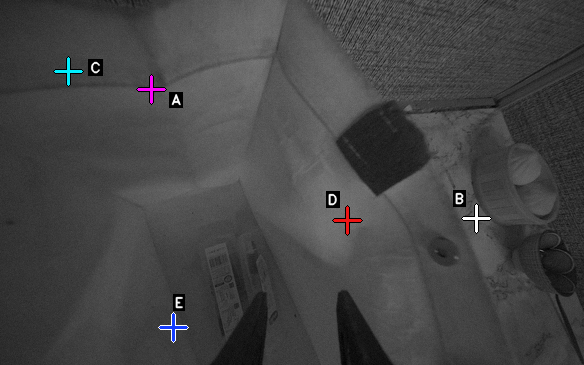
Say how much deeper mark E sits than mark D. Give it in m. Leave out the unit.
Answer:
0.052
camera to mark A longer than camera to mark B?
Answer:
no
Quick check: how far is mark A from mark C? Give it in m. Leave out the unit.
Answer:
0.023
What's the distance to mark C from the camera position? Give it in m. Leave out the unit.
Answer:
0.068
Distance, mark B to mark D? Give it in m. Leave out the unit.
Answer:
0.436
